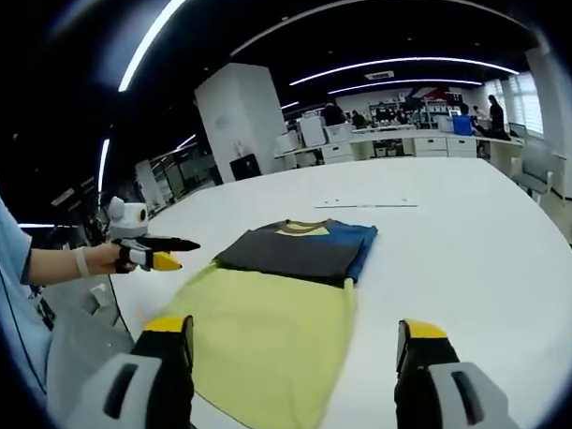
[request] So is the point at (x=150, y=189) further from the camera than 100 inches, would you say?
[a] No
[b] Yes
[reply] b
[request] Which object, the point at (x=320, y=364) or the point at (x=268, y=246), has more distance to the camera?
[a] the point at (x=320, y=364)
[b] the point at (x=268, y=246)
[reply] b
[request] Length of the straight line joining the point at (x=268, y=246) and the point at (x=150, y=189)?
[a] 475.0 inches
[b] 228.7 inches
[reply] b
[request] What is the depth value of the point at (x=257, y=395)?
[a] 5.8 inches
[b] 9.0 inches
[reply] a
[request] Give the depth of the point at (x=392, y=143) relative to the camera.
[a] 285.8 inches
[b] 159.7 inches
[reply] b
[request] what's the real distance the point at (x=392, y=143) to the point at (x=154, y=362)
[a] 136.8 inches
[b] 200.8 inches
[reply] b
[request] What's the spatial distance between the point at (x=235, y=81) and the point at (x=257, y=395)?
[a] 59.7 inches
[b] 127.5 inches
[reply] b
